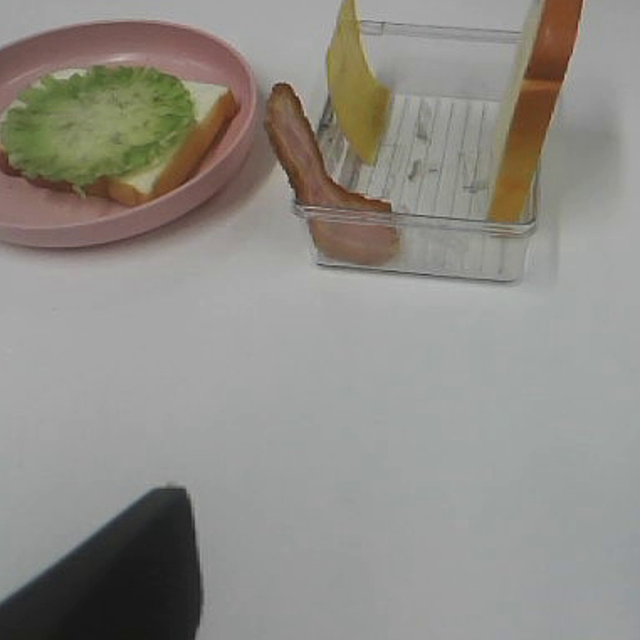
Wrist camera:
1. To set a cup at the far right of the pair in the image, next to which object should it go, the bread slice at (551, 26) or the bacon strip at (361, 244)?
The bread slice
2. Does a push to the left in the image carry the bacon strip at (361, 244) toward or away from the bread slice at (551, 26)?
Away from
